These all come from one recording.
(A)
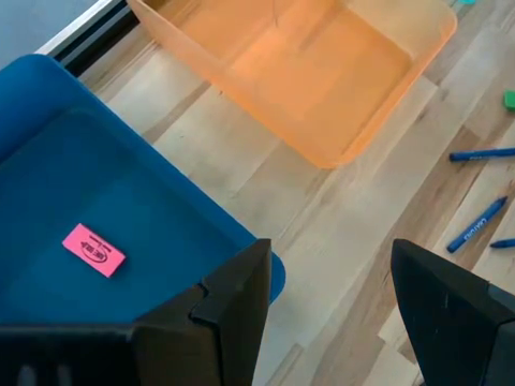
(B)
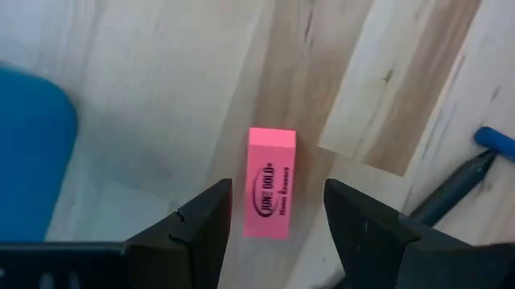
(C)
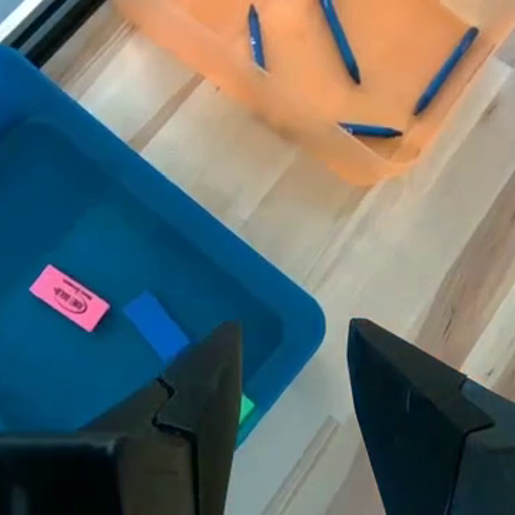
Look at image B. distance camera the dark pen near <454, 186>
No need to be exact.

roughly 117 mm

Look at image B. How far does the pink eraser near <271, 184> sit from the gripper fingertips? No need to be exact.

roughly 7 mm

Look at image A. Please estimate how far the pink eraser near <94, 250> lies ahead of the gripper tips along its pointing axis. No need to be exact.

roughly 154 mm

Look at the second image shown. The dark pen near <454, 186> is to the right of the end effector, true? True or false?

true

